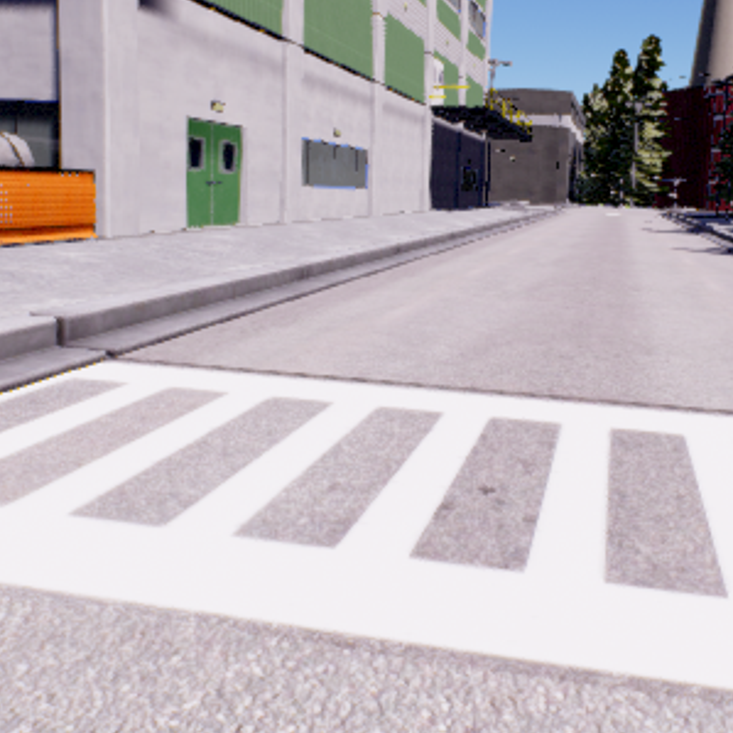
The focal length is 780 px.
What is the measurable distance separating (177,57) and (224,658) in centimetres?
1675

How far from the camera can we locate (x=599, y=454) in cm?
404

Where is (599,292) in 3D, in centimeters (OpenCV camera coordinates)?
(323, -104, 1040)

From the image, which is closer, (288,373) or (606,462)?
(606,462)

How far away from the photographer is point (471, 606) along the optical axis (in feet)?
8.65

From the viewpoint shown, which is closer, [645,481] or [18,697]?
[18,697]

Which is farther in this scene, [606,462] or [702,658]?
[606,462]

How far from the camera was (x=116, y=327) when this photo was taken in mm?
6809

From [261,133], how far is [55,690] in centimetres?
2008

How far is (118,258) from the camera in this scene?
13.2 m

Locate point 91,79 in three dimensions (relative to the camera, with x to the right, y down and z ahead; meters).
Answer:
(-4.92, -5.33, 14.70)

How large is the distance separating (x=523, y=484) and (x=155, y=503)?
1.59 metres

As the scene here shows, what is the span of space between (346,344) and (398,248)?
8.08m

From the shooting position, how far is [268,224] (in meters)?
21.5

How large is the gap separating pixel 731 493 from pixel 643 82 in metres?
78.3

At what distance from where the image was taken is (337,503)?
3.47 meters

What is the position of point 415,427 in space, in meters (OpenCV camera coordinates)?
(0.30, 0.32, 4.49)

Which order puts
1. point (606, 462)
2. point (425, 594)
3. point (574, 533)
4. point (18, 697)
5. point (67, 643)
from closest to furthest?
point (18, 697)
point (67, 643)
point (425, 594)
point (574, 533)
point (606, 462)

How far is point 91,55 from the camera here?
47.9ft

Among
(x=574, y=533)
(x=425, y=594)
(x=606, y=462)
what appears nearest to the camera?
(x=425, y=594)

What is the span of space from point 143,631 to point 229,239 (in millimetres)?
14996

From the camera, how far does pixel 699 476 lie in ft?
12.2

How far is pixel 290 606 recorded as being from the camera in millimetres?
2675
